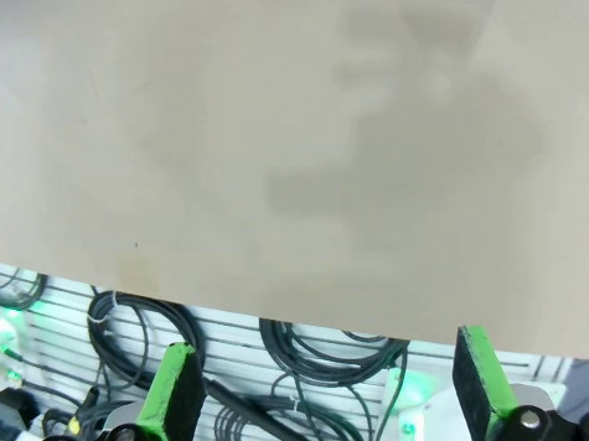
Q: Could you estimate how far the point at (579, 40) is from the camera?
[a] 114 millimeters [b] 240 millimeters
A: b
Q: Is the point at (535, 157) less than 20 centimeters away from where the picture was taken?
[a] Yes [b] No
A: b
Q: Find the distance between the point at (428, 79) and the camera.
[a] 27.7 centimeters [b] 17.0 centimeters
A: a
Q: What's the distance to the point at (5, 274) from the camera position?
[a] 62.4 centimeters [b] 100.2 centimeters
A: a
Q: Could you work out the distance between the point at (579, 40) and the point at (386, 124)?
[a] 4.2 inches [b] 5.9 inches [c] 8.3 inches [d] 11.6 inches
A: b
